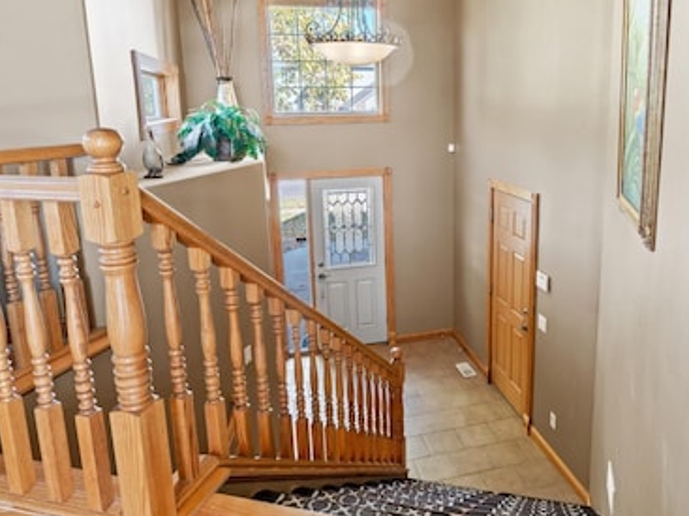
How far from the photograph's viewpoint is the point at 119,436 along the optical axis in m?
1.48

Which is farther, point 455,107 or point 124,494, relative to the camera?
point 455,107

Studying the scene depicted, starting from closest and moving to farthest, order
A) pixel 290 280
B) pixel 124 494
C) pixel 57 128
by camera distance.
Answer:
1. pixel 124 494
2. pixel 57 128
3. pixel 290 280

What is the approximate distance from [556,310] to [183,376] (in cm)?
314

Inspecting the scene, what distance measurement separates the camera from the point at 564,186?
3.77 metres

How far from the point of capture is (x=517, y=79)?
4.41 metres

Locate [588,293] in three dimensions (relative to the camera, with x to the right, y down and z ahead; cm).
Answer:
(163, 24, 351)

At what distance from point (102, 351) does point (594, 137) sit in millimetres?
2958

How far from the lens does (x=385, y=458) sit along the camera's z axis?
3.40 m

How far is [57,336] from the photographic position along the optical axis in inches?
104

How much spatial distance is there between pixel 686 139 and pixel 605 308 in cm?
145

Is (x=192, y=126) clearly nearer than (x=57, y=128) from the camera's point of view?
No

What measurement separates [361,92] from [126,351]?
5.14 meters

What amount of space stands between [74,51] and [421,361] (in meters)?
4.69

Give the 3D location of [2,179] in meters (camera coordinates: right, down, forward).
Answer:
(-0.74, -0.18, 1.33)

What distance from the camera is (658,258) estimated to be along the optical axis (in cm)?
189

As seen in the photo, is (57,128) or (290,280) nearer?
(57,128)

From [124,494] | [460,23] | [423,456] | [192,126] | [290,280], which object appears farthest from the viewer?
[290,280]

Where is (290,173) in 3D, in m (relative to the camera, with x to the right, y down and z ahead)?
(-0.56, -0.95, 6.14)

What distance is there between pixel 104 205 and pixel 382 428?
255cm

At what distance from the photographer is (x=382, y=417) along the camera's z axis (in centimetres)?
346

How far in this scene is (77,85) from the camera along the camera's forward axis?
8.83 ft

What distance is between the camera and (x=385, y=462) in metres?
3.36
